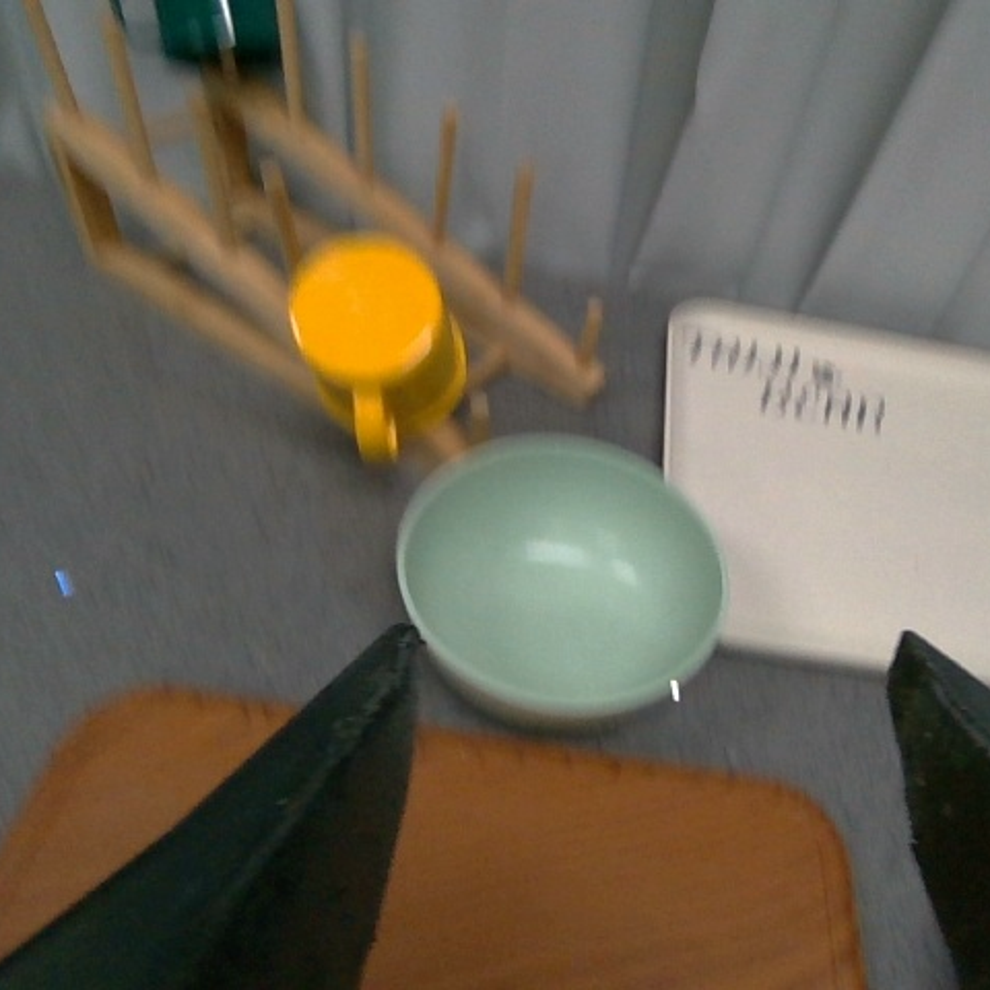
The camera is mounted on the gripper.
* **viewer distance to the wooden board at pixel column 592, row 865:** 30 centimeters
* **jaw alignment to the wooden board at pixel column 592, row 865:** left: 0 centimeters, down: 20 centimeters
